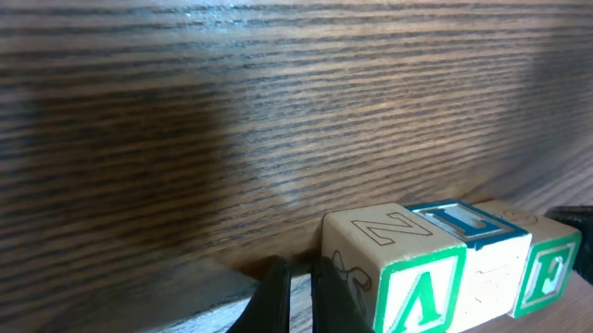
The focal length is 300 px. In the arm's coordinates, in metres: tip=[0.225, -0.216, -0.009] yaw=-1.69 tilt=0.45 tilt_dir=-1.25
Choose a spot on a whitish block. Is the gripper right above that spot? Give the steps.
Whitish block: at (497, 240)
Spot straight below the gripper: (290, 267)
Error right in the image ≈ 0.055 m
Error up in the image ≈ 0.014 m
Image right, in the arm's axes = (cos(yaw), sin(yaw)) = (cos(-1.69), sin(-1.69)) = (-0.119, -0.993)
Image up, in the arm's axes = (-sin(yaw), cos(yaw)) = (0.993, -0.119)
Move = error right × image right + error up × image up = 0.055 × (-0.119, -0.993) + 0.014 × (0.993, -0.119) = (0.007, -0.056) m
Target = tip + move = (0.225, -0.216) + (0.007, -0.056) = (0.232, -0.272) m
Distance to move = √(0.007² + (-0.056)²) = 0.056 m
Lined up (within 0.02 m)? 0.056 ≥ 0.02, so no
